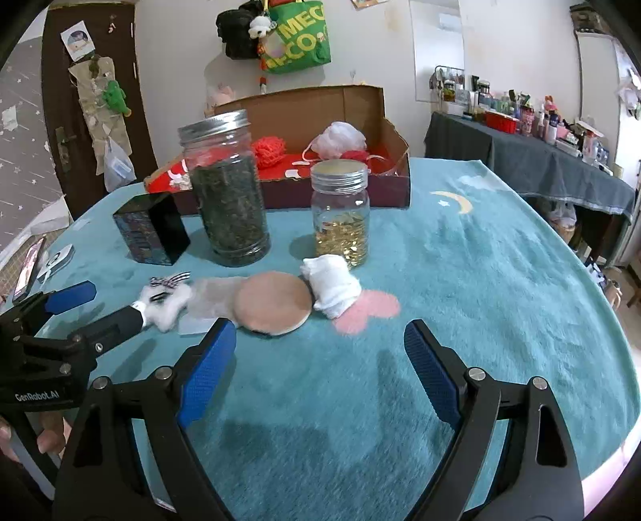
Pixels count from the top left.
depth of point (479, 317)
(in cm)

14.0 centimeters.

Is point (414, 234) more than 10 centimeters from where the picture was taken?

Yes.

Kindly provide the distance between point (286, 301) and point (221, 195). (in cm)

9.1 centimeters.

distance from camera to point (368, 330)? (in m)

0.147 meters.

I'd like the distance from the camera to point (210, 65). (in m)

1.021 meters.

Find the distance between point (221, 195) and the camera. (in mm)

171 millimeters.

